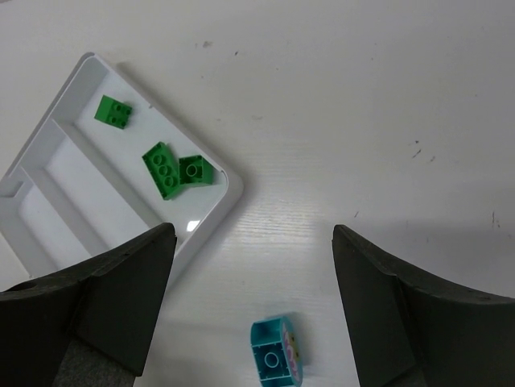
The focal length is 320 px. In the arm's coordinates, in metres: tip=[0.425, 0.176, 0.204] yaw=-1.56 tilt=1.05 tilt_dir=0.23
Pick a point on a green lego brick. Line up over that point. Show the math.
Green lego brick: at (113, 113)
Going straight down, the gripper lands at: (322, 233)
Error right in the picture ≈ -0.245 m
Error up in the picture ≈ 0.144 m
Picture right, in the arm's axes = (cos(yaw), sin(yaw)) = (cos(-1.56), sin(-1.56)) = (0.011, -1.000)
Picture up, in the arm's axes = (-sin(yaw), cos(yaw)) = (1.000, 0.011)
Move = error right × picture right + error up × picture up = -0.245 × (0.011, -1.000) + 0.144 × (1.000, 0.011) = (0.141, 0.247) m
Target = tip + move = (0.425, 0.176) + (0.141, 0.247) = (0.566, 0.423) m
Length of the move = √(0.141² + 0.247²) = 0.284 m
Lined up before moving (within 0.02 m)? 0.284 ≥ 0.02, so no
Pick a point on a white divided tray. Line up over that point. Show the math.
White divided tray: at (79, 193)
Going straight down, the gripper lands at: (322, 233)
Error right in the picture ≈ -0.323 m
Error up in the picture ≈ 0.050 m
Picture right, in the arm's axes = (cos(yaw), sin(yaw)) = (cos(-1.56), sin(-1.56)) = (0.011, -1.000)
Picture up, in the arm's axes = (-sin(yaw), cos(yaw)) = (1.000, 0.011)
Move = error right × picture right + error up × picture up = -0.323 × (0.011, -1.000) + 0.050 × (1.000, 0.011) = (0.046, 0.324) m
Target = tip + move = (0.425, 0.176) + (0.046, 0.324) = (0.471, 0.500) m
Length of the move = √(0.046² + 0.324²) = 0.327 m
Lined up before moving (within 0.02 m)? 0.327 ≥ 0.02, so no
